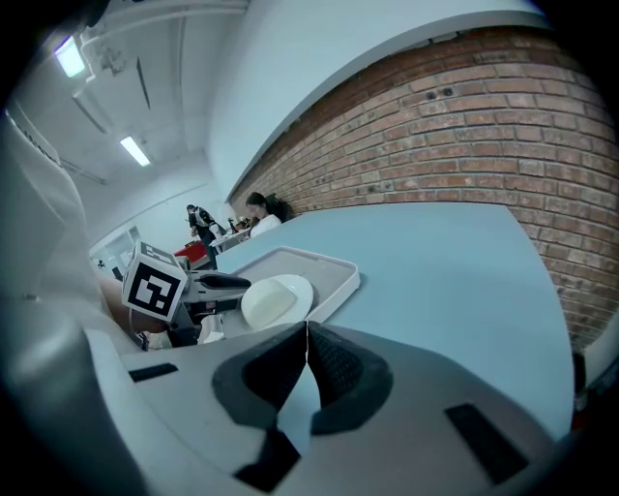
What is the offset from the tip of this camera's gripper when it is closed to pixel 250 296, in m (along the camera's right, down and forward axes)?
(-0.072, 0.013, 0.082)

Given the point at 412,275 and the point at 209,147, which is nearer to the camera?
the point at 412,275

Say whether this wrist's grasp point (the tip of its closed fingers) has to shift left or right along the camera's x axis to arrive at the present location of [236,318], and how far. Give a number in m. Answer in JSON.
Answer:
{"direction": "left", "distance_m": 0.117}

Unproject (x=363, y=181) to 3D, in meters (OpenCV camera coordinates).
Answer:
(0.314, -0.386, 0.765)

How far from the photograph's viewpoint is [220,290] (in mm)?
207

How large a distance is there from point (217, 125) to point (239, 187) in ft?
3.83

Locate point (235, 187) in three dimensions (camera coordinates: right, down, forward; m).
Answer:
(-1.349, -1.139, 2.423)

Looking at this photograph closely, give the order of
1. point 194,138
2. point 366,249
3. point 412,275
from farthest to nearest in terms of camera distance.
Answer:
point 194,138 → point 366,249 → point 412,275

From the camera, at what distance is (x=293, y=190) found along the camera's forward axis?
131.2 centimetres

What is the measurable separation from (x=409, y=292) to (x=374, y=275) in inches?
2.80

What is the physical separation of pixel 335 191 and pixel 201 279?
3.077 ft

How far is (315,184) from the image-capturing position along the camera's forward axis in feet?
3.48

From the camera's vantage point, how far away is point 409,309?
0.543 ft

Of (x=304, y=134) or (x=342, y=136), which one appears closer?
(x=342, y=136)

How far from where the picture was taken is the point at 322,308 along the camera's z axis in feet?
0.62

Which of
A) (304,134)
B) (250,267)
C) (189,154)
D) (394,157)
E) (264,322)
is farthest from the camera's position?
(189,154)

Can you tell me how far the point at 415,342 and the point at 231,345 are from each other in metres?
0.18

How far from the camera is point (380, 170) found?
655 mm

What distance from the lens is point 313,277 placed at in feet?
0.93

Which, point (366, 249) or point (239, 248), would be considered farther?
point (239, 248)

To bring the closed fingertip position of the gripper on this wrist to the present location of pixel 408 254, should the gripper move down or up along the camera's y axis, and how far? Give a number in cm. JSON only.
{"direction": "up", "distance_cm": 4.2}

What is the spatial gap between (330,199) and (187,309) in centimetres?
102.4

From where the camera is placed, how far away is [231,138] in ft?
4.96

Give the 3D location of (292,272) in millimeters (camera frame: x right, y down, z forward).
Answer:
(-36, 54, 328)

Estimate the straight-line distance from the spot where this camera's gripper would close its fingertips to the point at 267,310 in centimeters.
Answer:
10.1

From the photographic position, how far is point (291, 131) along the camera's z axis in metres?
0.96

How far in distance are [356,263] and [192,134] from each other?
4563 mm
